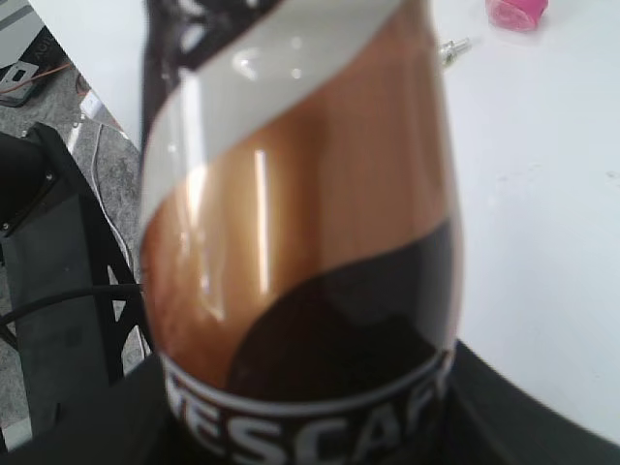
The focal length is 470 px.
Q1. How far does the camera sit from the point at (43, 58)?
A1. 1.633m.

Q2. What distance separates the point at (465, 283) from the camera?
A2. 0.335m.

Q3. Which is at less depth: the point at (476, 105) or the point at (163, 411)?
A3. The point at (163, 411).

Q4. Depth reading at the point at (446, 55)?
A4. 0.365m.

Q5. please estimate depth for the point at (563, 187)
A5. 0.321m.

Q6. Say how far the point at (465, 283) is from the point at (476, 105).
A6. 0.132m.

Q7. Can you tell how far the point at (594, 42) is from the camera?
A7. 0.330m.

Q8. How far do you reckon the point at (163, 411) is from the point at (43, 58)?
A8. 1.883m.

